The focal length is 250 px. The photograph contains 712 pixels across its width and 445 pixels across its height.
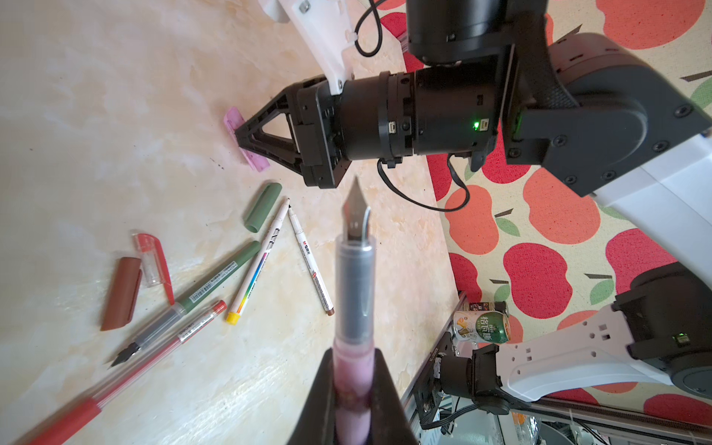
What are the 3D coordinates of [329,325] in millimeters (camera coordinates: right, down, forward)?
(-33, 117, 306)

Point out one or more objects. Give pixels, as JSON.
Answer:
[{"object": "slim lilac-pink plastic pen", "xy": [354, 289]}]

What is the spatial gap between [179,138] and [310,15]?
0.470 feet

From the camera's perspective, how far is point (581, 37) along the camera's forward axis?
15.8cm

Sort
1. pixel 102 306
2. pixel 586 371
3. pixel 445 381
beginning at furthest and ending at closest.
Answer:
pixel 445 381 → pixel 586 371 → pixel 102 306

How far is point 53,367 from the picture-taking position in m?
0.137

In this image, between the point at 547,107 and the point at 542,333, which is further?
the point at 542,333

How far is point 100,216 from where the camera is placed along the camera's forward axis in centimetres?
16.2

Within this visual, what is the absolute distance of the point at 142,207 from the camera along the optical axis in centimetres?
18.0

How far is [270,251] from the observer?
259mm

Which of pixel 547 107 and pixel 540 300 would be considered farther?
pixel 540 300

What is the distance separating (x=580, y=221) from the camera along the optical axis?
0.594m

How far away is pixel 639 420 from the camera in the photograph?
0.582 m

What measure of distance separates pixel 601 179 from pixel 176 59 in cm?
32.9

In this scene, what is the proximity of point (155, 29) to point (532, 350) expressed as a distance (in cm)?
55.0

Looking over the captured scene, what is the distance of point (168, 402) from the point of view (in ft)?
0.574

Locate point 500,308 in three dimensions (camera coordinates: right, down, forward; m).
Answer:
(0.376, 0.208, 0.666)

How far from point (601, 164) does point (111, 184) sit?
0.305 metres
